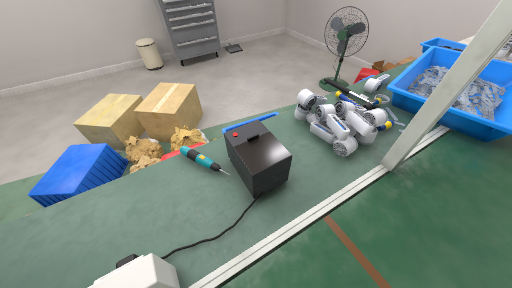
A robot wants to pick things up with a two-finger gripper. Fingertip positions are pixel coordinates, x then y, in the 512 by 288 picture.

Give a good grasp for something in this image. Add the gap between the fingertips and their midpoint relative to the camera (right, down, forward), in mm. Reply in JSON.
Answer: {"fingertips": [[189, 165], [208, 156]], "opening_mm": 70, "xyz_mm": [-195, 59, 649]}

